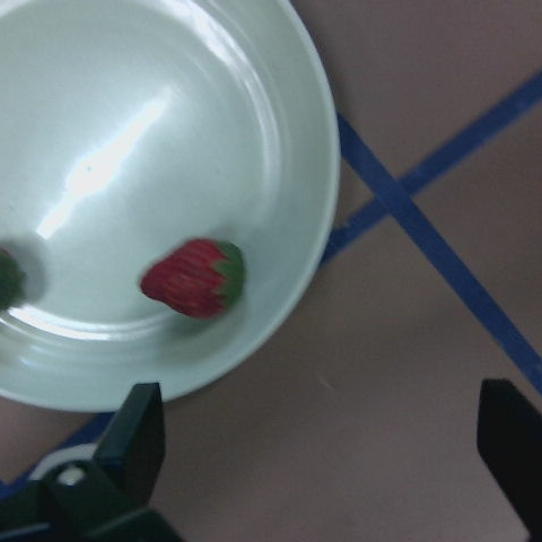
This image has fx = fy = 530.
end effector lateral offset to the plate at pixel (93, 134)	Left by 0.088 m
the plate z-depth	0.210 m
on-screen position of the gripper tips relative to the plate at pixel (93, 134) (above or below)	Below
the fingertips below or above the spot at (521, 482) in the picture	Above
